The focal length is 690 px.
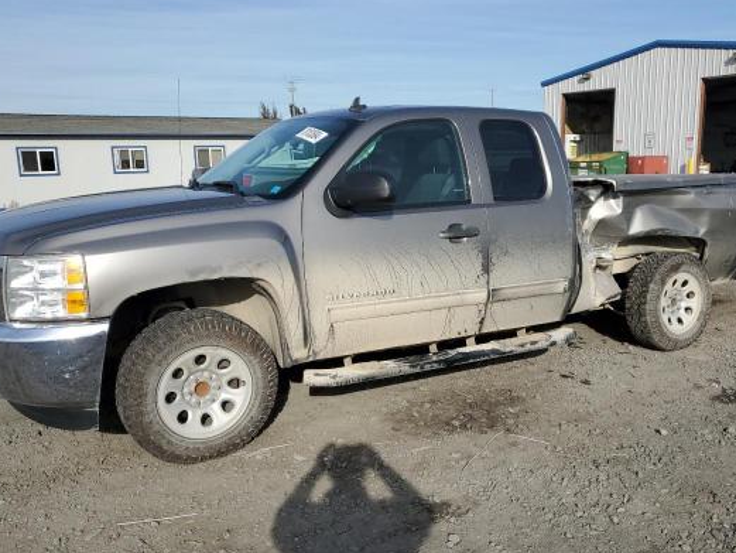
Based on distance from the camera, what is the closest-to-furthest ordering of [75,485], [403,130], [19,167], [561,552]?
[561,552] < [75,485] < [403,130] < [19,167]

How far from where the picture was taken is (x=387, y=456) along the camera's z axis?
3.91m

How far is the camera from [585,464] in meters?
3.75

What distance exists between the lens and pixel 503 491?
3.49 metres

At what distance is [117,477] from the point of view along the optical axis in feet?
12.3

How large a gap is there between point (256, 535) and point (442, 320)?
187 centimetres

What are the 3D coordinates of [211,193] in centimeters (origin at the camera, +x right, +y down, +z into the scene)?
(-98, -52, 435)

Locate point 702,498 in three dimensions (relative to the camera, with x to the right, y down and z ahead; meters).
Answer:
(1.65, 1.09, 3.35)

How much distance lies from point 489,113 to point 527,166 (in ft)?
1.49

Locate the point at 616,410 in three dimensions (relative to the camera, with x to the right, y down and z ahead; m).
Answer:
(1.64, 0.88, 4.50)

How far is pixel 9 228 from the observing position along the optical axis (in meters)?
3.69

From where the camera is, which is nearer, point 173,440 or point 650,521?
point 650,521

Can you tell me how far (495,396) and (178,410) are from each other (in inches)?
85.1

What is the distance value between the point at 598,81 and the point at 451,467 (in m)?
28.8

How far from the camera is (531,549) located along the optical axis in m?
2.99

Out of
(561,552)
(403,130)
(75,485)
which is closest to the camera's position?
(561,552)

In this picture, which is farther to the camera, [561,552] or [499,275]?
[499,275]

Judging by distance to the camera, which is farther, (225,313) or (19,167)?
(19,167)

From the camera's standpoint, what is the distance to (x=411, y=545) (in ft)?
9.97

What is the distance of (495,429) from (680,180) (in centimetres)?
298

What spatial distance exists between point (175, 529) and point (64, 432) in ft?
4.87

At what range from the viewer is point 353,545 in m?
3.05

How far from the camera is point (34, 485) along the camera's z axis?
12.0ft
